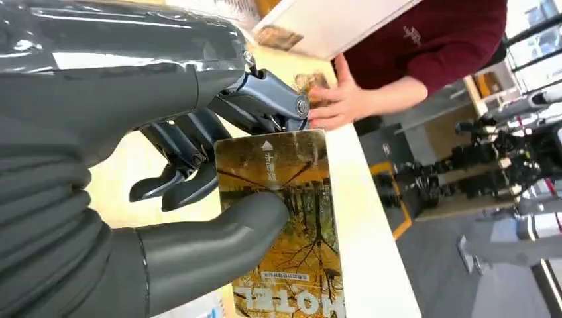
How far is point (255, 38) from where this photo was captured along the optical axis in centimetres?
37.6

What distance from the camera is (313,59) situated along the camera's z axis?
1.606 feet
